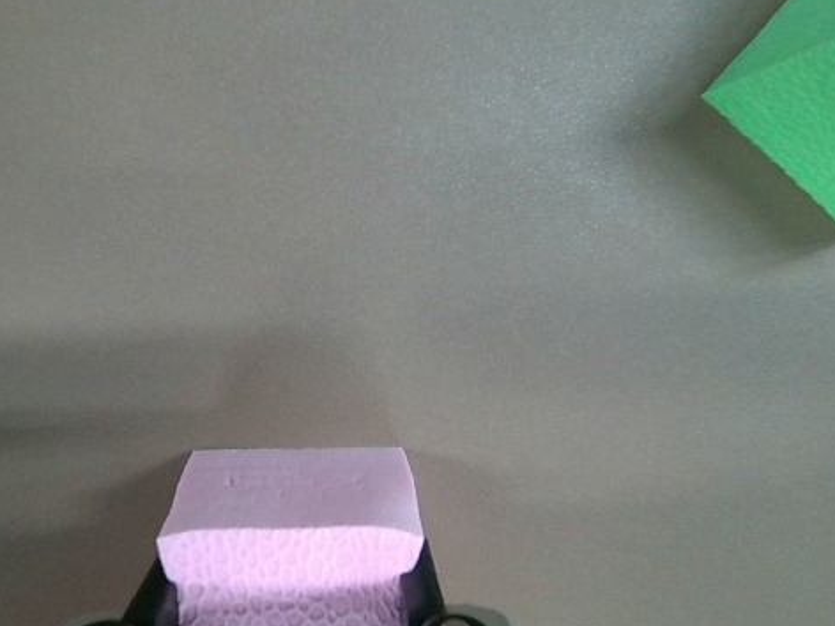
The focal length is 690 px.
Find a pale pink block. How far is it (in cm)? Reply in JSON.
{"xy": [287, 545], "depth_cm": 13.2}
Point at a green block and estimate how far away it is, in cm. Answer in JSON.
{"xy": [814, 91], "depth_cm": 15.0}
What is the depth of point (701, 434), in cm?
19.7
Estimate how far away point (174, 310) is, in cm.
19.1
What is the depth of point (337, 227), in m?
0.189
